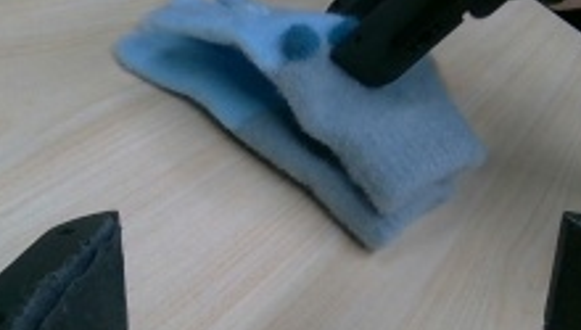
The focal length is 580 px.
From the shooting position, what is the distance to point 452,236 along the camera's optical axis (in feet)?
0.73

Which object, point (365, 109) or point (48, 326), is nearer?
point (48, 326)

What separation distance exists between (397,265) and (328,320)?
0.04 meters

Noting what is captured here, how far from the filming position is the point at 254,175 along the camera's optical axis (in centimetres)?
20.2

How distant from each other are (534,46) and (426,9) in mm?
242

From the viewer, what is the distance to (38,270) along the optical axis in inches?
2.88

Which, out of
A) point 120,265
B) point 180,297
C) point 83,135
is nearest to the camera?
point 120,265

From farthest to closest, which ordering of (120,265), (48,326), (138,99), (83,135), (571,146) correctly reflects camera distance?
(571,146), (138,99), (83,135), (120,265), (48,326)

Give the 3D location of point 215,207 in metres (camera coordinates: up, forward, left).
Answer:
(-0.014, 0.184, 0.024)

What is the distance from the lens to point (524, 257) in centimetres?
23.1

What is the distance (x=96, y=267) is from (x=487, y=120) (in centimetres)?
25.4

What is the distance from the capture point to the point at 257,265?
0.576 feet

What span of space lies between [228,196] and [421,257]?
0.07 m

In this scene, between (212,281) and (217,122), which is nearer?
(212,281)

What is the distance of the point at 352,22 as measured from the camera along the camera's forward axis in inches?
7.73

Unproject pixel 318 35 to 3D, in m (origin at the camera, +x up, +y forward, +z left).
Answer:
(0.042, 0.192, -0.009)

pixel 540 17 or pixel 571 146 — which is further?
pixel 540 17

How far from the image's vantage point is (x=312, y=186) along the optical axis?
0.20 meters

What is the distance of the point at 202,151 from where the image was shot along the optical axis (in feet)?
0.66

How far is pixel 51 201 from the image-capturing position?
0.531ft

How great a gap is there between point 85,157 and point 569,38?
378mm

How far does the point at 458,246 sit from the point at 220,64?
0.11 metres

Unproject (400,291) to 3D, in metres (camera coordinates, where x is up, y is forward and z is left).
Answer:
(-0.043, 0.191, -0.037)
